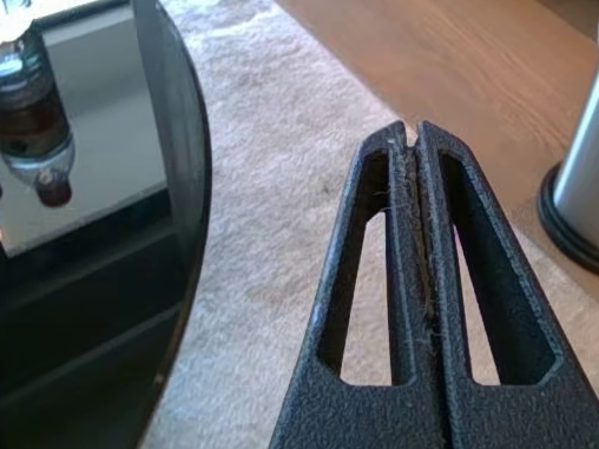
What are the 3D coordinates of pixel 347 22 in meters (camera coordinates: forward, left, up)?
(1.364, -0.086, 0.360)

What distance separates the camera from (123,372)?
40.6 centimetres

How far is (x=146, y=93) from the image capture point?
54.7 centimetres

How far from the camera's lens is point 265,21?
53.01 inches

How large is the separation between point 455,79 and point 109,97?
829mm

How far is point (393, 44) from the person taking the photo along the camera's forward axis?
1.323 meters

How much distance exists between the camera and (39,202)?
485 millimetres

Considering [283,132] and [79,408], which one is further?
[283,132]

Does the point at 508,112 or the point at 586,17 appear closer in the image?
the point at 508,112

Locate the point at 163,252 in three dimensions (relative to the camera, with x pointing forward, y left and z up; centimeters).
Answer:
(45.7, 7.9, -1.7)

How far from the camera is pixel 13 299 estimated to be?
0.439 m

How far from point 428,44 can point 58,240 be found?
38.94 inches

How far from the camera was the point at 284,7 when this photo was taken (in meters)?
1.386

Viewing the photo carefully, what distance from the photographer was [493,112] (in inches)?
47.57

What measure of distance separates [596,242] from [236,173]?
0.502 meters

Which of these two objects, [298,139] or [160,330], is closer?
[160,330]

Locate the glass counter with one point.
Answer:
(156, 110)

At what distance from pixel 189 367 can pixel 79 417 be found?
52.1cm
